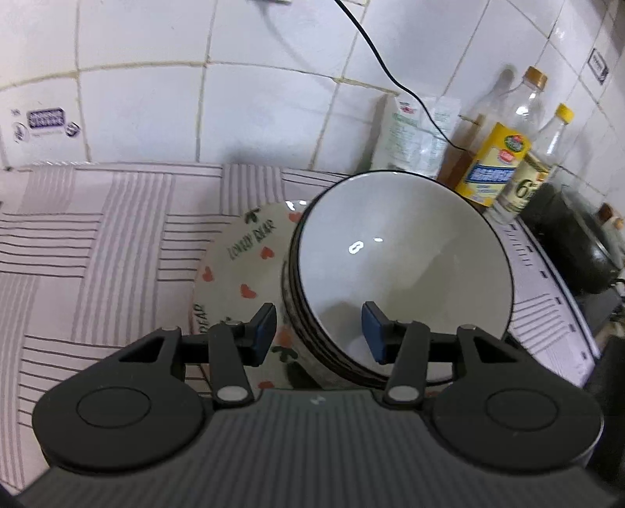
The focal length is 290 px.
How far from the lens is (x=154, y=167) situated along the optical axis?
29.7 cm

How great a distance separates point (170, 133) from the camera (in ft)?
0.957

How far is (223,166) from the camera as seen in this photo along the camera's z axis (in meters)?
0.328

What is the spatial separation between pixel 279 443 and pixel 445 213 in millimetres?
161

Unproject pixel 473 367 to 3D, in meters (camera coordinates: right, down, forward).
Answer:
(0.043, 0.034, 0.065)

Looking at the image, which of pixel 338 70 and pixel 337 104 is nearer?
pixel 338 70

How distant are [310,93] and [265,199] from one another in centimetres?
13.1

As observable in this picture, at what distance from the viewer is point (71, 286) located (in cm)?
18.3

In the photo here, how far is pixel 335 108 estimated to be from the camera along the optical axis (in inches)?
12.74

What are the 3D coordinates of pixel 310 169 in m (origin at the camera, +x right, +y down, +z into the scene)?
(-0.007, -0.099, 0.387)

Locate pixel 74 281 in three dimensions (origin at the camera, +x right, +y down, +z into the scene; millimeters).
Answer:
(-208, 33, 186)

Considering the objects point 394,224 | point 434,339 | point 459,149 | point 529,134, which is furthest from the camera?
point 459,149

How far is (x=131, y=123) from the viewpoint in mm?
264

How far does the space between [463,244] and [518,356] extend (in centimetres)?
10.7

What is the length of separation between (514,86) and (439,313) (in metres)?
0.401

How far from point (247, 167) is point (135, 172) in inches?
5.37

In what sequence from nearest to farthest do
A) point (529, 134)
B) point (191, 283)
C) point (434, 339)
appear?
point (434, 339), point (191, 283), point (529, 134)

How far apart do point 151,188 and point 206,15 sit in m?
0.190

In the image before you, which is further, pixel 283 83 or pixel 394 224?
pixel 283 83

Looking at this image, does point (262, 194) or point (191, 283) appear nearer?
point (191, 283)

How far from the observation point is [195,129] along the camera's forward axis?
0.299 meters

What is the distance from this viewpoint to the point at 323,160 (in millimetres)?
380

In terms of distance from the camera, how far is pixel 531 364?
6.0 centimetres
